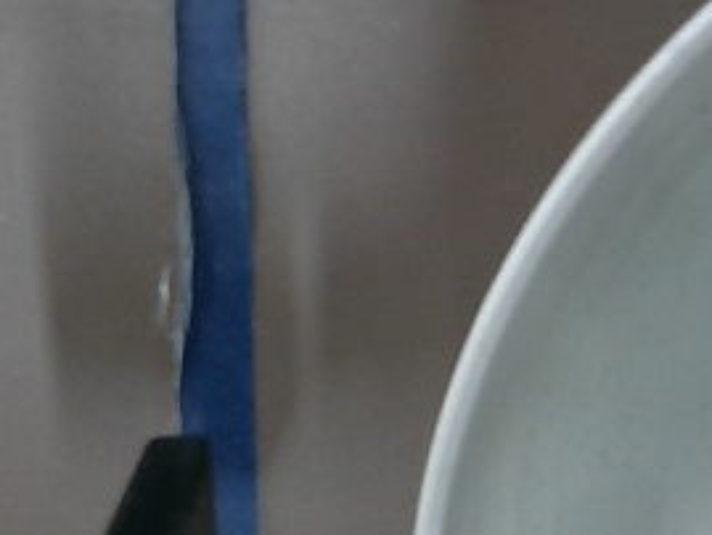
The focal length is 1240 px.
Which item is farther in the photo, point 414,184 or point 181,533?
point 414,184

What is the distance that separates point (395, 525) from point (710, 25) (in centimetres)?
8.2

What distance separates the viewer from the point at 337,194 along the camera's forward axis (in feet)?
0.52

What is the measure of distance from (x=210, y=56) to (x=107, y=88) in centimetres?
1.4

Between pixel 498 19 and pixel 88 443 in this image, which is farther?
pixel 88 443

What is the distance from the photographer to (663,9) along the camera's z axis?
5.85 inches

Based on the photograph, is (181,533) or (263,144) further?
(263,144)

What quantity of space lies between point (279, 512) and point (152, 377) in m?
0.03

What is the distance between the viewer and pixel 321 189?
15.8 cm

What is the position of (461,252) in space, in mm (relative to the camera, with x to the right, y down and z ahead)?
(14, -2, 160)

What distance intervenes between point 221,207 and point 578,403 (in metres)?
0.06

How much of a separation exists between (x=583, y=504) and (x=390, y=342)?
36 mm

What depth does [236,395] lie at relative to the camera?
16.9cm

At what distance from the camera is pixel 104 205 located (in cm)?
16.0

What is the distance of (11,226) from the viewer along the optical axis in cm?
16.1

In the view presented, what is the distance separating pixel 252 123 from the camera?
15.6cm

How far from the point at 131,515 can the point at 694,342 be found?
7.7 centimetres

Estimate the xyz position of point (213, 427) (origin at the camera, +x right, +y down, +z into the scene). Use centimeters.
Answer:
(-1.9, 2.2, 17.0)

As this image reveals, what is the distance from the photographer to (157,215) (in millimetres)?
160

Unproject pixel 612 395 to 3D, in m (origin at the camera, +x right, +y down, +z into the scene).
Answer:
(0.035, 0.017, 0.167)

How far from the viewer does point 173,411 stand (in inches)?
6.68
